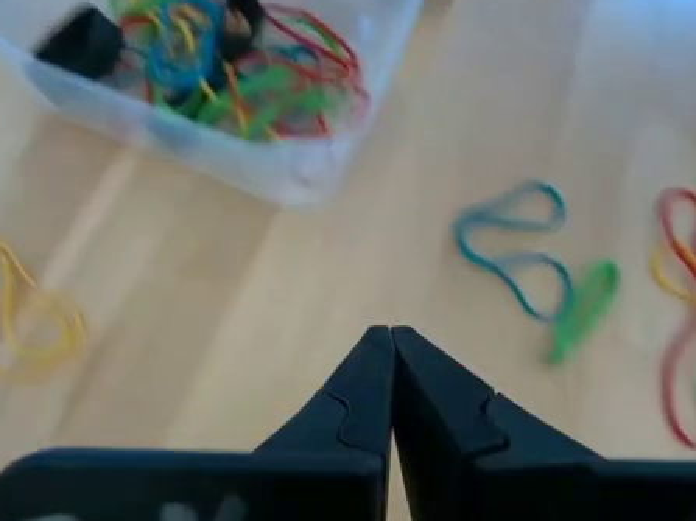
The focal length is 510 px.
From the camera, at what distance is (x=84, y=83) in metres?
0.225

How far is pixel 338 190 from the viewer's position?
0.287 meters

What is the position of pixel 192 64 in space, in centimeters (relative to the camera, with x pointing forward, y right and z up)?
(26.6, -8.3, 10.5)

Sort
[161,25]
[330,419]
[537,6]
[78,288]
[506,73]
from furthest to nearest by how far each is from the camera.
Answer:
[537,6] > [506,73] > [161,25] > [78,288] > [330,419]

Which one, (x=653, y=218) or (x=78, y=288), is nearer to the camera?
(x=78, y=288)

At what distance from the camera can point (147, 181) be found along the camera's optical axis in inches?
10.67

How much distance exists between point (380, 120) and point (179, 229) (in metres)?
0.135

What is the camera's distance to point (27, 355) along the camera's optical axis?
0.233m

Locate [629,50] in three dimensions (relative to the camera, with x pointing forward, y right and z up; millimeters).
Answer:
(359, 197, 147)

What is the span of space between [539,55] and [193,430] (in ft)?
1.041

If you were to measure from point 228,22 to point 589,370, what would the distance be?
0.908 ft

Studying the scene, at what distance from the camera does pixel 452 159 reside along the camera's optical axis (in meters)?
0.306

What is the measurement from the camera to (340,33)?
12.74 inches

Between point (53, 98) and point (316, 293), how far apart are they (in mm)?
173

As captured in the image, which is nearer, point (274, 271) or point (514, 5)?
point (274, 271)

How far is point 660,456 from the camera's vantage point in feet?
0.870

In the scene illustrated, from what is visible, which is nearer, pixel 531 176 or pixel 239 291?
pixel 239 291

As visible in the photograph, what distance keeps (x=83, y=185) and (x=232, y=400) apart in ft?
0.460

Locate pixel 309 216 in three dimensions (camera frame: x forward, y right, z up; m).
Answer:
(0.279, -0.022, 0.024)

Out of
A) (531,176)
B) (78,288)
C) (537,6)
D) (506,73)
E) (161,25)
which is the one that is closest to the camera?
(78,288)

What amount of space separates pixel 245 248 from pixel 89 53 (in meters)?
0.134

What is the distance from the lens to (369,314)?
26.6 cm

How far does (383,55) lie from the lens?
32.1 centimetres
